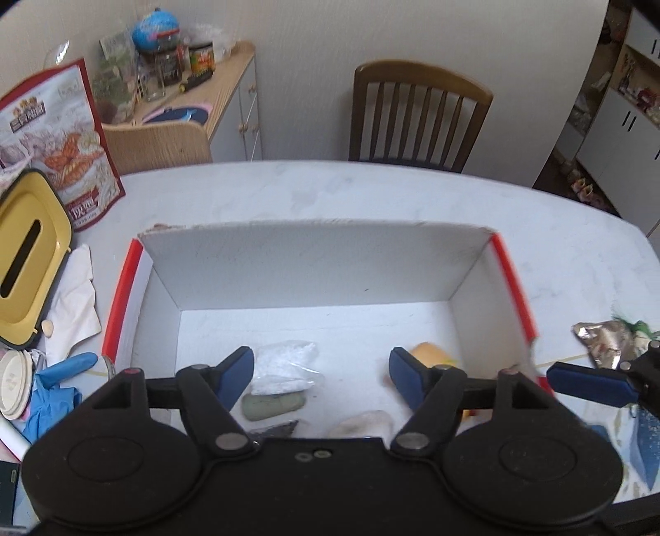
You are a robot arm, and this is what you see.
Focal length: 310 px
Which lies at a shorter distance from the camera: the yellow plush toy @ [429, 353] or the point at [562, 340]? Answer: The yellow plush toy @ [429, 353]
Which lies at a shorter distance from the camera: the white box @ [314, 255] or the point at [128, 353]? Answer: The point at [128, 353]
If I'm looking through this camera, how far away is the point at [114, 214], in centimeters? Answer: Around 35 centimeters
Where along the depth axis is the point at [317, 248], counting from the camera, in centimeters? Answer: Around 23 centimeters
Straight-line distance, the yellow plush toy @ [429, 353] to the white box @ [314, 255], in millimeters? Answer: Around 117 millimeters
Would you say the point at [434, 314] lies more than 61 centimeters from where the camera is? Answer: No
